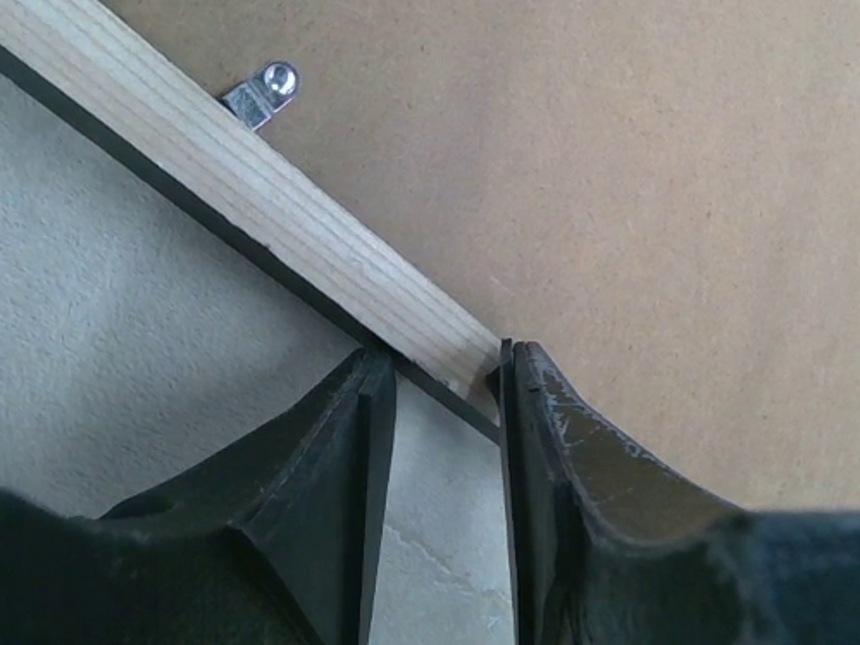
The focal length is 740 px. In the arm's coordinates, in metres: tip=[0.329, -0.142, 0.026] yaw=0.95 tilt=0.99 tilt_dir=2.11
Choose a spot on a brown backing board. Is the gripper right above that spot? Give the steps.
Brown backing board: pixel (693, 50)
Spot straight below the gripper: (449, 363)
Error right in the picture: about 0.077 m
Error up in the picture: about 0.077 m
Picture right, in the arm's axes = (cos(yaw), sin(yaw)) = (cos(0.95), sin(0.95)) = (0.582, 0.813)
Picture up, in the arm's axes = (-sin(yaw), cos(yaw)) = (-0.813, 0.582)
Move = error right * picture right + error up * picture up = 0.077 * (0.582, 0.813) + 0.077 * (-0.813, 0.582) = (-0.018, 0.107) m
Goal = tip + move = (0.329, -0.142) + (-0.018, 0.107) = (0.311, -0.035) m
Distance to move = sqrt((-0.018)^2 + 0.107^2) = 0.109 m
Lined up (within 0.02 m)? 0.109 >= 0.02, so no
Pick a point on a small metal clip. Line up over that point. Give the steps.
Small metal clip: pixel (261, 93)
Spot straight below the gripper: (449, 363)
Error right in the picture: about -0.038 m
Error up in the picture: about 0.049 m
Picture right, in the arm's axes = (cos(yaw), sin(yaw)) = (cos(0.95), sin(0.95)) = (0.582, 0.813)
Picture up, in the arm's axes = (-sin(yaw), cos(yaw)) = (-0.813, 0.582)
Move = error right * picture right + error up * picture up = -0.038 * (0.582, 0.813) + 0.049 * (-0.813, 0.582) = (-0.062, -0.002) m
Goal = tip + move = (0.329, -0.142) + (-0.062, -0.002) = (0.267, -0.144) m
Distance to move = sqrt((-0.062)^2 + (-0.002)^2) = 0.062 m
Already lined up (within 0.02 m)? 0.062 >= 0.02, so no
